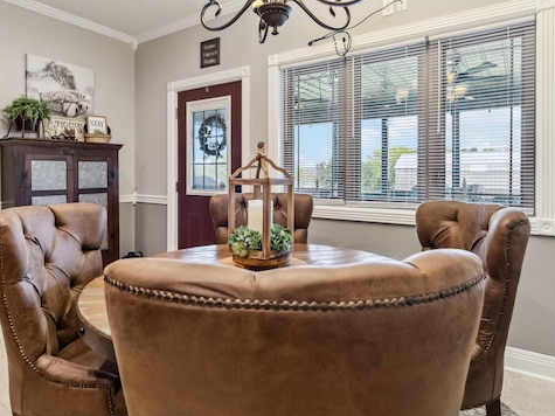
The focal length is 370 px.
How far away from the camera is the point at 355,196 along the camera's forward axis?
291 centimetres

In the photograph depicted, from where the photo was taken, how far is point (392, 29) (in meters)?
2.60

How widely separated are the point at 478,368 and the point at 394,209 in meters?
1.56

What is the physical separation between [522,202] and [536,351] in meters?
0.90

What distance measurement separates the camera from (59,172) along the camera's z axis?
3.37 m

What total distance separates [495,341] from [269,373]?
1044 millimetres

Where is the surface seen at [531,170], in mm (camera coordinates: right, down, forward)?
(1552, -235, 2232)

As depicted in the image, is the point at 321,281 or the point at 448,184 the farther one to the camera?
the point at 448,184

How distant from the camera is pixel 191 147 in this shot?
3.99 m

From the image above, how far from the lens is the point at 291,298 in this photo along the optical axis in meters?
0.54

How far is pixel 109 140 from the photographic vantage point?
393 cm

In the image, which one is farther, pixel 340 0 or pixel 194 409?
pixel 340 0

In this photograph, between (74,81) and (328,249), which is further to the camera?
(74,81)

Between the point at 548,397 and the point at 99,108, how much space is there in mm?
4537

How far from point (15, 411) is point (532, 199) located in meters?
2.72

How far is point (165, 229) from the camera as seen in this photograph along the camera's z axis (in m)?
4.19

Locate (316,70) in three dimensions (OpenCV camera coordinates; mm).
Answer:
(325, -1159, 3041)

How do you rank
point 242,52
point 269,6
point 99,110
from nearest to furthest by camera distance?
1. point 269,6
2. point 242,52
3. point 99,110

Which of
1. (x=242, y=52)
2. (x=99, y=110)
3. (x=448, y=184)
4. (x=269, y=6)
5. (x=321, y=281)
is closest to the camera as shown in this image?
(x=321, y=281)

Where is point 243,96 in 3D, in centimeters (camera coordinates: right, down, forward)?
(-32, -106, 344)

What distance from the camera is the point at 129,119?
4.36 meters

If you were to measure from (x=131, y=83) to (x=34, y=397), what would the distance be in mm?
3914

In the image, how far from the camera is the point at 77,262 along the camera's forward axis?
5.28 feet
